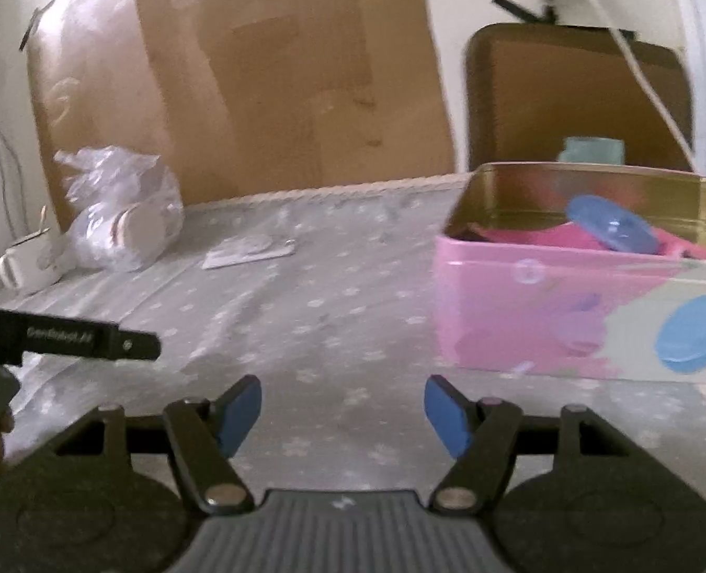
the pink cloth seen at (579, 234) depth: 29.0 cm
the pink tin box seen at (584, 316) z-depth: 16.2 cm
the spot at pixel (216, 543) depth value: 4.3 cm
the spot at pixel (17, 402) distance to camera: 20.4 cm
